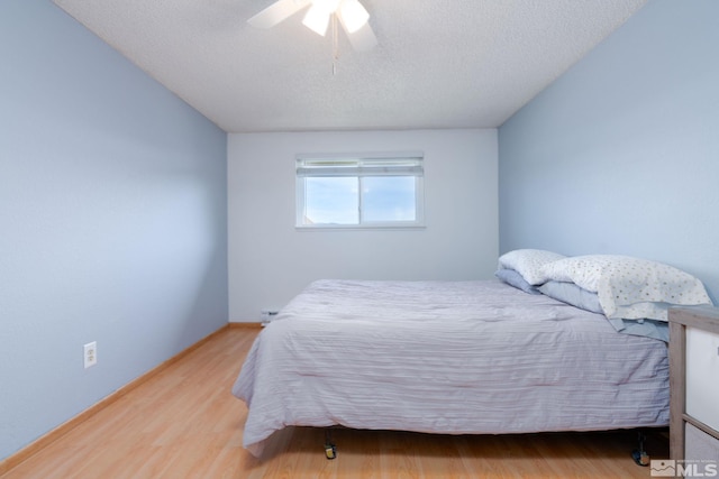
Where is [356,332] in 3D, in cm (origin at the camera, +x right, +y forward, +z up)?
(-1, 143, -42)

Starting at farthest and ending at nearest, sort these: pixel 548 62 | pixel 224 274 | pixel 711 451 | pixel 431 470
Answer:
1. pixel 224 274
2. pixel 548 62
3. pixel 431 470
4. pixel 711 451

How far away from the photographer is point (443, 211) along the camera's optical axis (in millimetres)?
3615

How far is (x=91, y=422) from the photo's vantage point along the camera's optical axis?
180 centimetres

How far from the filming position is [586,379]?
1366 millimetres

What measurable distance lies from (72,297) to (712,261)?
3.11 m

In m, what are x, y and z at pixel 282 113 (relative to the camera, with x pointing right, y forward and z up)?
(-0.75, 3.12, 1.23)

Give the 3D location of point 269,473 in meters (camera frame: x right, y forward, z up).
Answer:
(-0.39, 1.38, -1.02)

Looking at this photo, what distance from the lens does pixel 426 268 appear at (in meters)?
3.62

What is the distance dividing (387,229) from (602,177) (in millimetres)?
2058

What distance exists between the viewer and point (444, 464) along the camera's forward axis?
1433 mm

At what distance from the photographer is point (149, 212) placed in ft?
7.89

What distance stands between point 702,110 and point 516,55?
110 cm

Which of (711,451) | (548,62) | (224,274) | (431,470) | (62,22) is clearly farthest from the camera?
(224,274)

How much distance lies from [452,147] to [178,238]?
2.94 meters

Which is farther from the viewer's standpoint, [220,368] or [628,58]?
[220,368]

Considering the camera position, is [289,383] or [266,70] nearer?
[289,383]

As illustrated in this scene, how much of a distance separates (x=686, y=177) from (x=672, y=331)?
741 millimetres

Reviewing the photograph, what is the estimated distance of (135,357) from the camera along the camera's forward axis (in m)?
2.22

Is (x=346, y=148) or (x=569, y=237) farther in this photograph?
(x=346, y=148)

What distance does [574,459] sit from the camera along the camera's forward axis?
1.45m

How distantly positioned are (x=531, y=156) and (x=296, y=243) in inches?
101

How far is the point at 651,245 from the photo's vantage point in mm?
1665
